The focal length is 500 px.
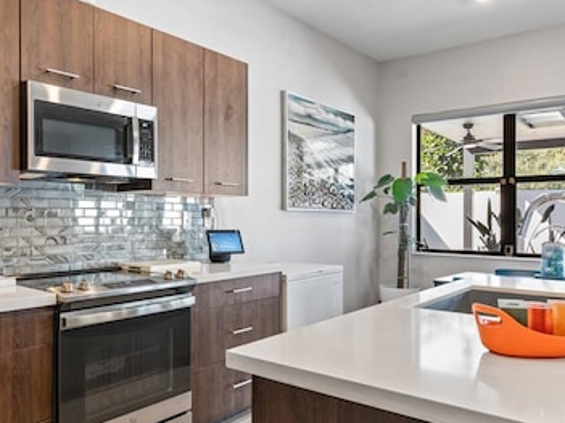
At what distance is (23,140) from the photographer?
2.05 m

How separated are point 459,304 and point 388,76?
154 inches

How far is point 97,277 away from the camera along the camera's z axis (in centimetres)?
239

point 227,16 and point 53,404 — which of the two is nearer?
point 53,404

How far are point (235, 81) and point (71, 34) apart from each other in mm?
1253

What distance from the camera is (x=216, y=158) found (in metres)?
3.12

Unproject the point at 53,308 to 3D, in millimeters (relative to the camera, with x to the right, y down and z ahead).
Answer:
(-923, 390, 1894)

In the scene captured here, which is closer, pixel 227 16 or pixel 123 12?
pixel 123 12

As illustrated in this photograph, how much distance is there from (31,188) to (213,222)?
135 cm

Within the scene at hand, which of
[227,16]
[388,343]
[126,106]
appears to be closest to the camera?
[388,343]

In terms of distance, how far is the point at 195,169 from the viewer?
9.68 ft

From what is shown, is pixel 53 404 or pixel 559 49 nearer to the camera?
pixel 53 404

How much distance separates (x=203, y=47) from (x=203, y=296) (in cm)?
158

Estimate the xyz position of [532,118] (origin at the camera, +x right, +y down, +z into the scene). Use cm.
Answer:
(225, -85, 496)

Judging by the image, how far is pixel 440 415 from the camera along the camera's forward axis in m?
0.84

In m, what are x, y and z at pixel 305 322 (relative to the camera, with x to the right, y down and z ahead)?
(0.14, 0.77, 3.47)

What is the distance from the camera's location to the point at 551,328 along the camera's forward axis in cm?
116

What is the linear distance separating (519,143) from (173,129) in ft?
11.8

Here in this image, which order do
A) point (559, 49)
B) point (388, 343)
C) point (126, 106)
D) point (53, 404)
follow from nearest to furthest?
point (388, 343)
point (53, 404)
point (126, 106)
point (559, 49)

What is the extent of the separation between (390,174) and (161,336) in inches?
148

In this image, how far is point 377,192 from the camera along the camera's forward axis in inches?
217

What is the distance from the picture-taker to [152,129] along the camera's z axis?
8.57 feet

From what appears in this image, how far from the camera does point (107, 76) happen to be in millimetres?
2430
